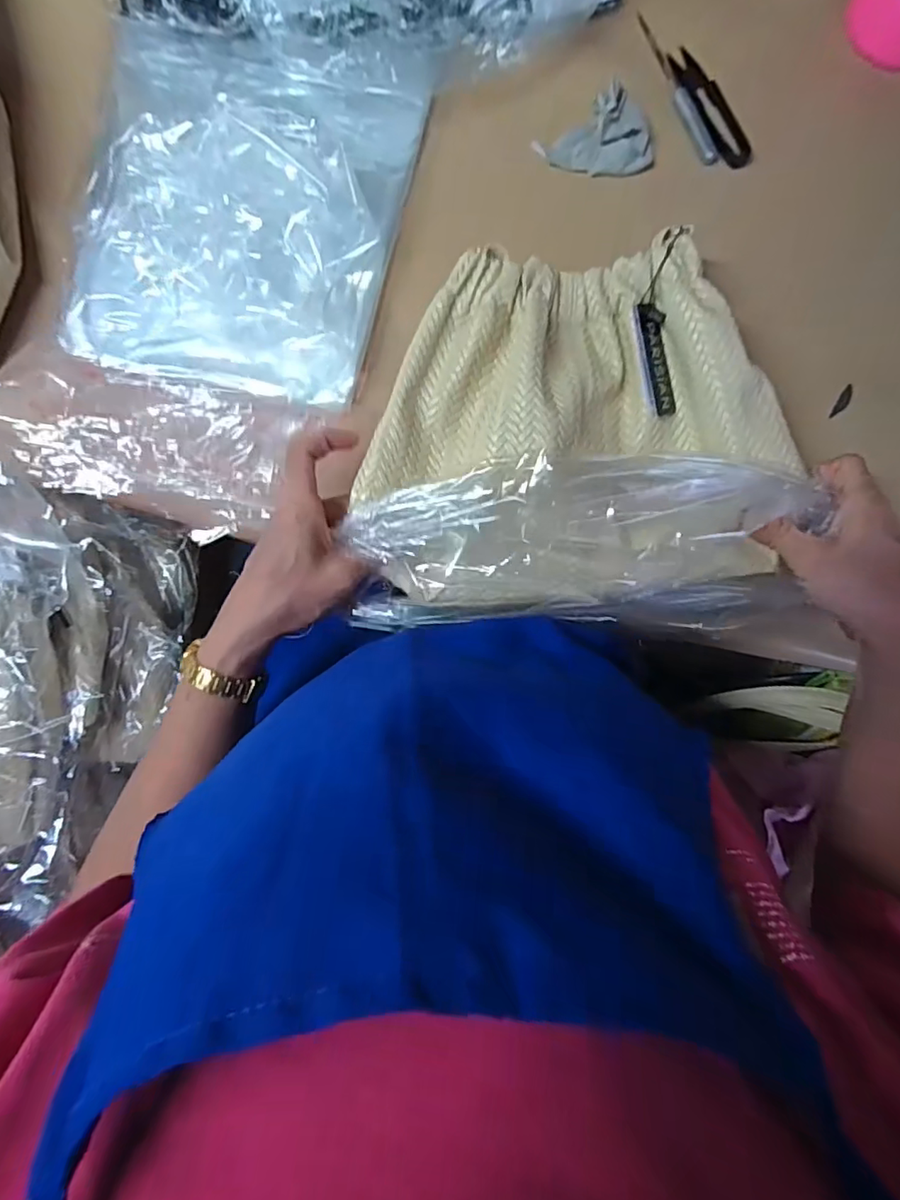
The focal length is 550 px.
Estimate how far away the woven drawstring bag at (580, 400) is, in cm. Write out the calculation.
Opposite edges: (352, 486), (812, 486)
Physical size ~ 30.4 cm
Size in the image = 812 - 352 = 460 px
Depth = focal length * physical size / size in the image = 550 * 30.4 / 460 = 36.3 cm
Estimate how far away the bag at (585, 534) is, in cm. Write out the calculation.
Opposite edges: (339, 527), (828, 524)
Physical size ~ 31.5 cm
Size in the image = sqrt((828 - 339)**2 + (527 - 524)**2) = 489 px
Depth = focal length * physical size / size in the image = 550 * 31.5 / 489 = 35.4 cm
